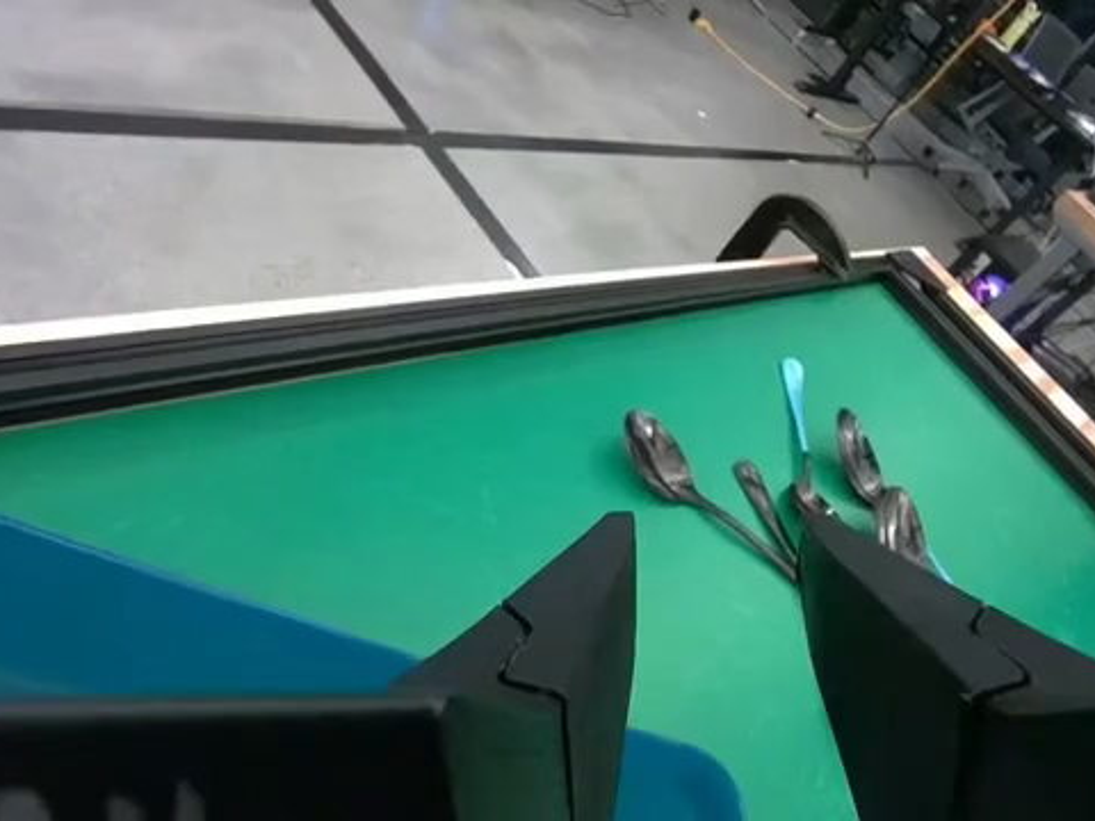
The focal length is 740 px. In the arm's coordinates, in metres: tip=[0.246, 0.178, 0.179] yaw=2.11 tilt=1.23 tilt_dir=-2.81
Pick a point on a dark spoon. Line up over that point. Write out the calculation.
Dark spoon: at (655, 454)
Where the gripper would land: below the picture
Gap right in the picture ≈ 0.083 m
Gap up in the picture ≈ 0.193 m
Picture right, in the arm's axes = (cos(yaw), sin(yaw)) = (cos(2.11), sin(2.11)) = (-0.513, 0.858)
Picture up, in the arm's axes = (-sin(yaw), cos(yaw)) = (-0.858, -0.513)
Move = gap right · picture right + gap up · picture up = 0.083 · (-0.513, 0.858) + 0.193 · (-0.858, -0.513) = (-0.208, -0.028) m
Target = tip + move = (0.246, 0.178) + (-0.208, -0.028) = (0.038, 0.150) m
Distance to move = √((-0.208)² + (-0.028)²) = 0.210 m
Lined up before the move (within 0.02 m)? 0.210 ≥ 0.02, so no
